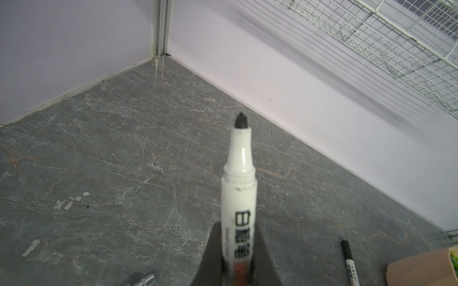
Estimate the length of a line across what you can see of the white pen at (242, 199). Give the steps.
True size ≈ 1.3 cm
Edges: (221, 199), (256, 199)
Size in the image = 256 − 221 = 35 px
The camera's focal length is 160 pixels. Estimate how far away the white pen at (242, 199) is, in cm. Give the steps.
Distance from the camera = focal length × true size ÷ size in the image = 160 × 1.3 ÷ 35 = 5.9 cm
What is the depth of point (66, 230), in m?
0.209
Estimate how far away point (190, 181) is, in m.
0.309
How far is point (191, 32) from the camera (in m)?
0.490
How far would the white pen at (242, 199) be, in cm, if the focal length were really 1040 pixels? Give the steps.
Distance from the camera = focal length × true size ÷ size in the image = 1040 × 1.3 ÷ 35 = 38.6 cm
